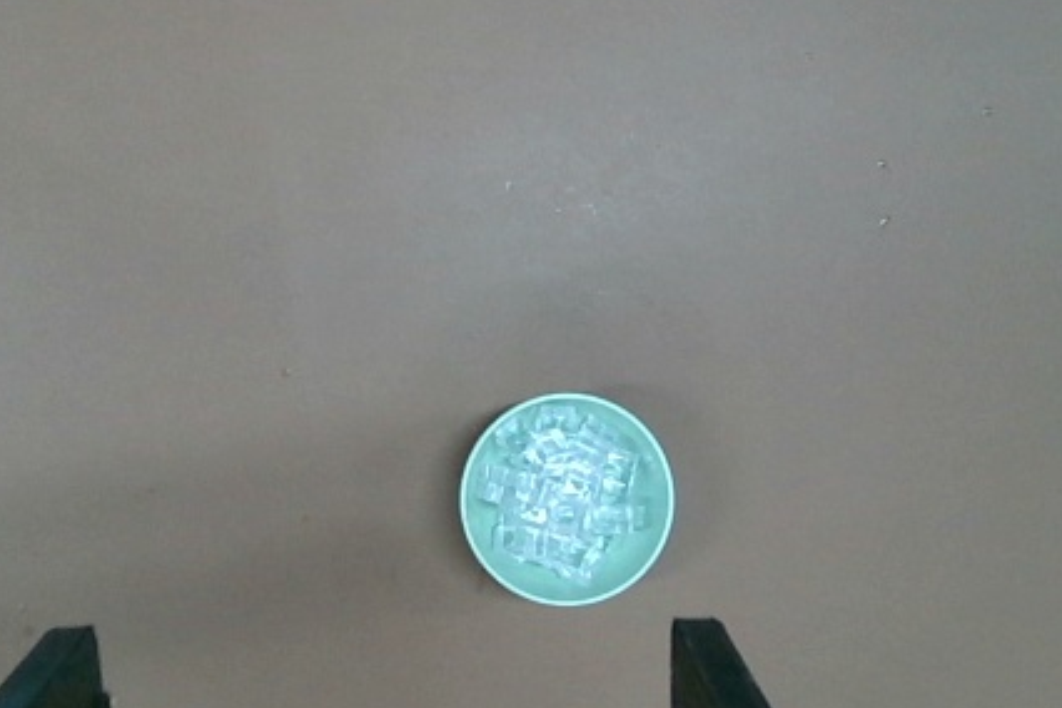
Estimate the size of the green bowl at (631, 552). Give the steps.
True span ~ 13.6 cm
Edge pixels: (459, 499), (674, 499)
Span in pixels = 674 - 459 = 215 px
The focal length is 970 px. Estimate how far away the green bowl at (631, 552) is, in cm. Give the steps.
Distance = focal length * true span / span in pixels = 970 * 13.6 / 215 = 61.4 cm
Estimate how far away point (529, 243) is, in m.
0.66
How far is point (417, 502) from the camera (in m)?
0.66
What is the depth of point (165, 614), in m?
0.66
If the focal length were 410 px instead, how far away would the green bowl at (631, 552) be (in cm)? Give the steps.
Distance = focal length * true span / span in pixels = 410 * 13.6 / 215 = 25.9 cm
